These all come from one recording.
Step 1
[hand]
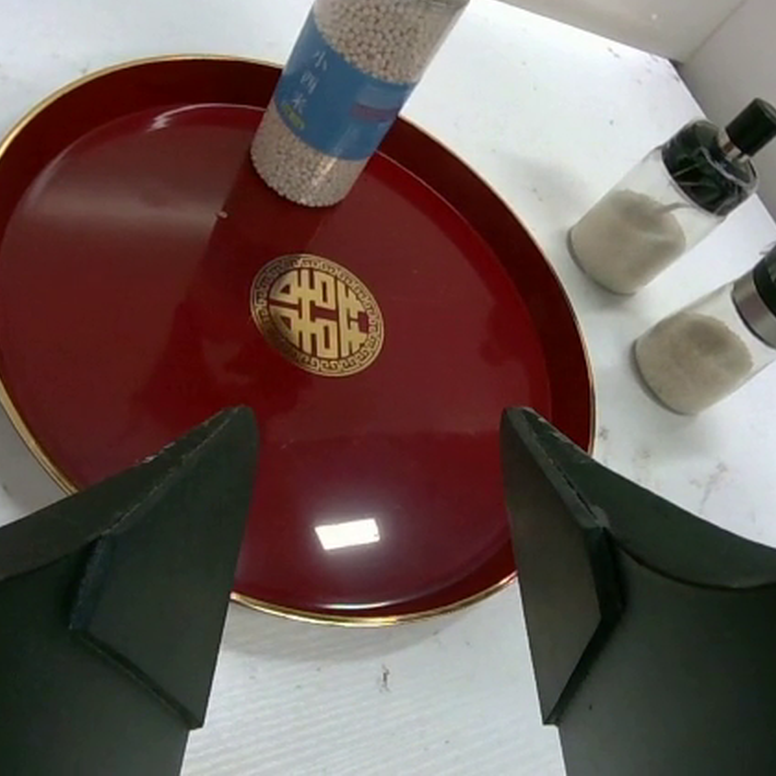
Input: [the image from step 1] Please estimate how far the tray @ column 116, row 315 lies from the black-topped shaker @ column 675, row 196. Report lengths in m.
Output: 0.323 m
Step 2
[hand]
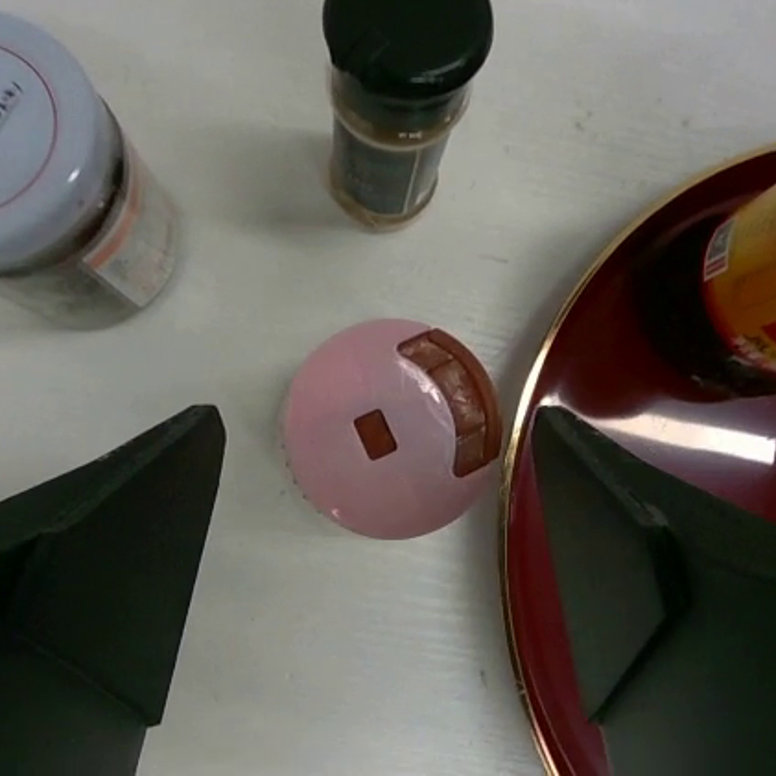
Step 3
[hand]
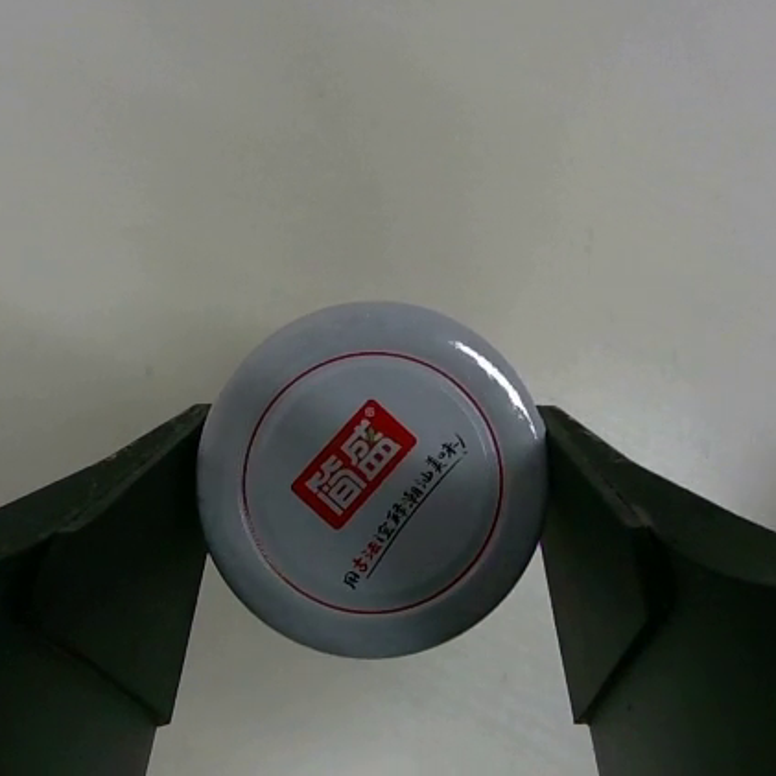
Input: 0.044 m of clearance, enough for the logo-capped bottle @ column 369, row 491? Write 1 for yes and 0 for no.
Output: 0
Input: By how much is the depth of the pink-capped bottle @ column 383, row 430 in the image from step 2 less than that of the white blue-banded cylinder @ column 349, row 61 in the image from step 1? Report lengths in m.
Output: 0.165 m
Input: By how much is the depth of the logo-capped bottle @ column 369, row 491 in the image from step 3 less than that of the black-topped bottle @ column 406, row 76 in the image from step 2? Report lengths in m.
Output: 0.045 m
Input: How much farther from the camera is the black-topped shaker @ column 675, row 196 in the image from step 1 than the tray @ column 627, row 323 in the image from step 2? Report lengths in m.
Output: 0.166 m
